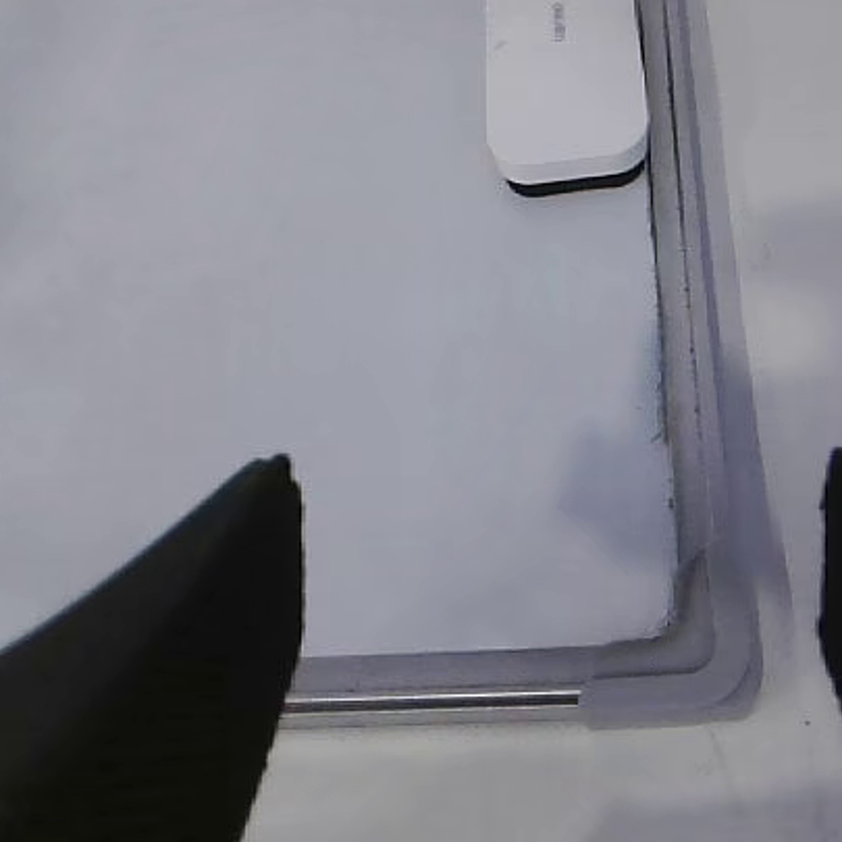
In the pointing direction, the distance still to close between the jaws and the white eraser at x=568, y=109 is 11.2in.
